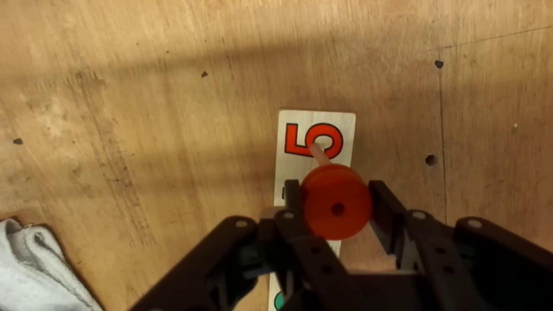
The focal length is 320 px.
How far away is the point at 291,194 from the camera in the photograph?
147mm

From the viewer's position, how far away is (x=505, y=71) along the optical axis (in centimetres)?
22.3

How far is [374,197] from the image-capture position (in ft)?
0.518

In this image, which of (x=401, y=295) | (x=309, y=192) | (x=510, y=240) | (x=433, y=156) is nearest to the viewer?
(x=401, y=295)

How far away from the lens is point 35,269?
0.782ft

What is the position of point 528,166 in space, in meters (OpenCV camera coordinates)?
(0.192, 0.007, 0.243)

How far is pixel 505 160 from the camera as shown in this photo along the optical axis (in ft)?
0.792

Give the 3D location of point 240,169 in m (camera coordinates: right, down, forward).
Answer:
(-0.028, 0.009, 0.238)

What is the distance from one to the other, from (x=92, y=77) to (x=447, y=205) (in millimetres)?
279

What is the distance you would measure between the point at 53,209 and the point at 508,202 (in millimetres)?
354

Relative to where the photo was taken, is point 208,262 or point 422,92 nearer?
point 208,262

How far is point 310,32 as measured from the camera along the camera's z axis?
213mm

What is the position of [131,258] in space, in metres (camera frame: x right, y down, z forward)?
(-0.118, 0.082, 0.256)

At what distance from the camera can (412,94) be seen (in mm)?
226

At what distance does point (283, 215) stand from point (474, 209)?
0.658 feet

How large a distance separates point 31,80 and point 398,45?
251mm

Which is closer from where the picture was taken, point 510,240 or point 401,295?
point 401,295

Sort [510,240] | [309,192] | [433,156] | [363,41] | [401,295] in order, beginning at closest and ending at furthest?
1. [401,295]
2. [510,240]
3. [309,192]
4. [363,41]
5. [433,156]

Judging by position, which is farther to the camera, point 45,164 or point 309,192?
point 45,164

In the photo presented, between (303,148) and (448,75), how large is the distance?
11.3 cm

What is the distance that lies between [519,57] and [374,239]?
167mm

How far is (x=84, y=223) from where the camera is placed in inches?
9.71

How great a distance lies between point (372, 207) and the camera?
15.9cm
